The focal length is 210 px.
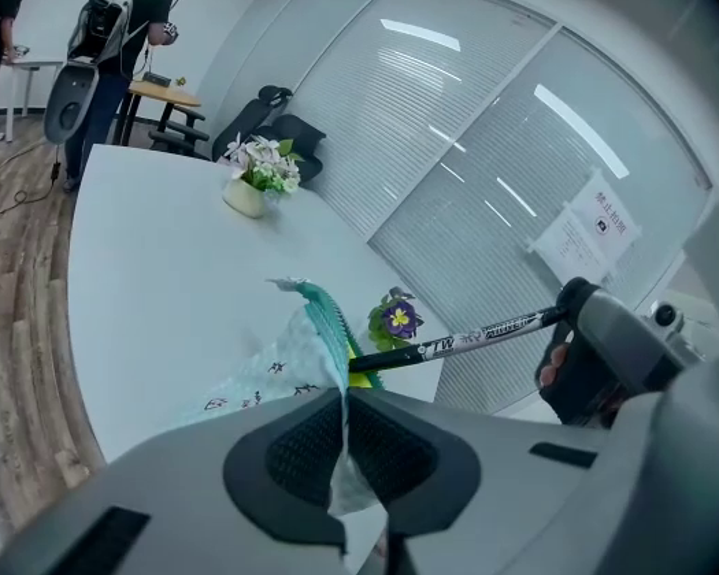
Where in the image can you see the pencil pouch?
(296, 353)

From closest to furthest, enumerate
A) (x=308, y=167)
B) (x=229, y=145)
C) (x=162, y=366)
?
(x=162, y=366) < (x=229, y=145) < (x=308, y=167)

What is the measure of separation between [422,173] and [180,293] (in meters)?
0.983

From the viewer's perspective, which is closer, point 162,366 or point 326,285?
point 162,366

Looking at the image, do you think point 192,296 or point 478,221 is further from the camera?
point 478,221

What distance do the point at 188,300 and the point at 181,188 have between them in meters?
0.352

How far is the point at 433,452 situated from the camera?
5.4cm

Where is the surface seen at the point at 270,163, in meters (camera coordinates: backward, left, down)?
(-0.420, 0.205, -0.295)

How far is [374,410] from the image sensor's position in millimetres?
84

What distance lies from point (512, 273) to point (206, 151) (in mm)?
2235

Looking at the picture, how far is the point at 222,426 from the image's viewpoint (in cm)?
6.1

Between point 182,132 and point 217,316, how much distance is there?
1.101 metres

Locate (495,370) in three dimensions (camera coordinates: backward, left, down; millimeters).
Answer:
(-834, -628, 377)

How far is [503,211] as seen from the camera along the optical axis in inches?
29.58

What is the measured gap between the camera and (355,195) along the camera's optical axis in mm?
1000

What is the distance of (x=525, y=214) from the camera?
0.712 meters

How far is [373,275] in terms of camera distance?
2.483 ft

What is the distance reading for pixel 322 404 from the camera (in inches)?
3.44
